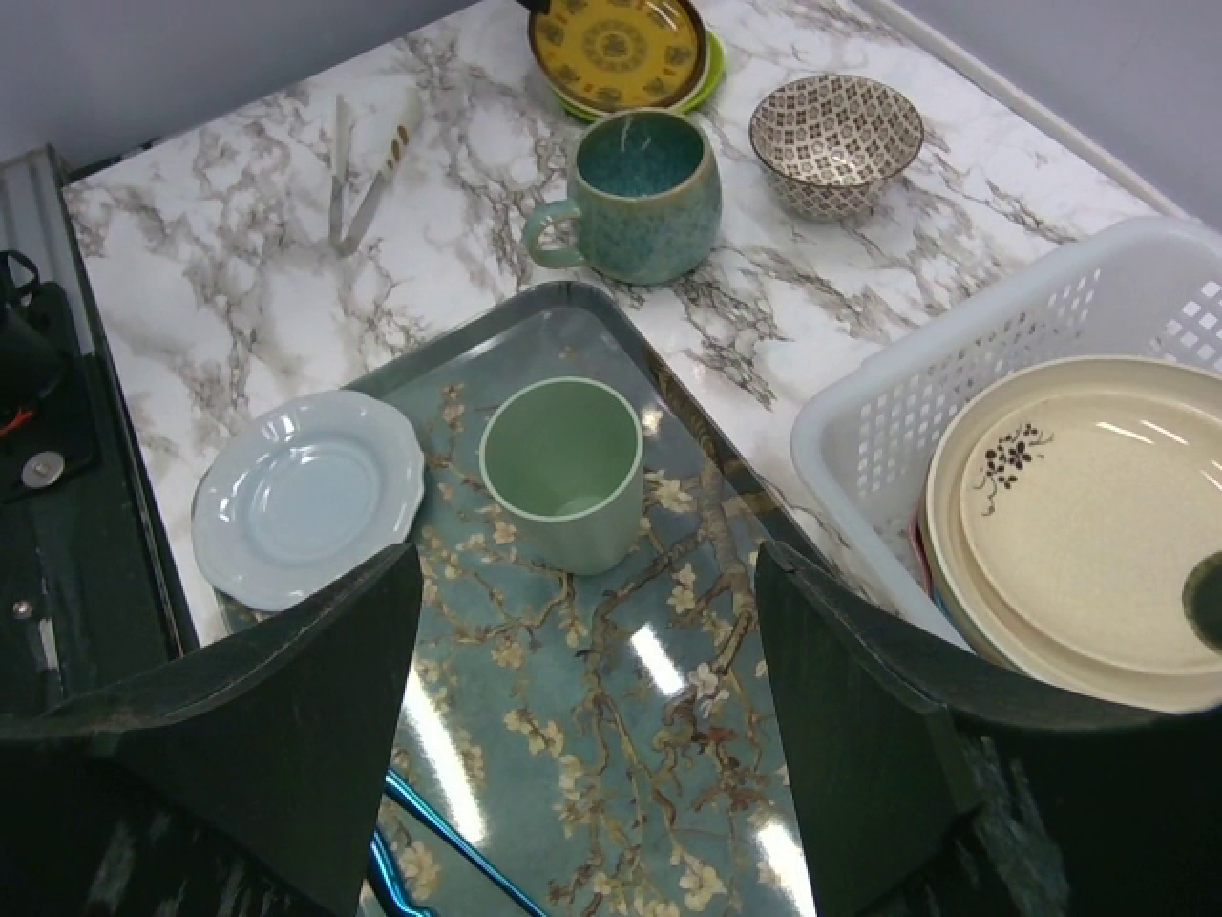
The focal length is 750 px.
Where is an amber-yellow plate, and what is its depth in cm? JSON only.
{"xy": [617, 56], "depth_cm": 63.0}
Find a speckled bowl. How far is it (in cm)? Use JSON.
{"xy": [833, 134], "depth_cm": 55.5}
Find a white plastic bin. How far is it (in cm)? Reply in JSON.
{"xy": [1135, 291], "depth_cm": 40.9}
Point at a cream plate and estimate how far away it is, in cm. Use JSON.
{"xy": [1093, 486], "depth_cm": 38.2}
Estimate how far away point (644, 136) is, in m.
0.52
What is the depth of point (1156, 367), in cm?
39.1
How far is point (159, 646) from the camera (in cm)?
44.7
